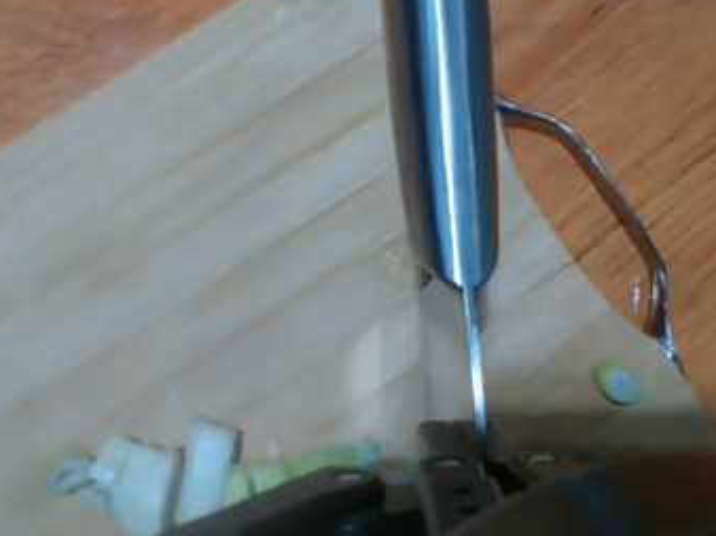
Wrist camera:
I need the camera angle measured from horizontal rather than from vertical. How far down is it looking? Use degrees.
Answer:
85
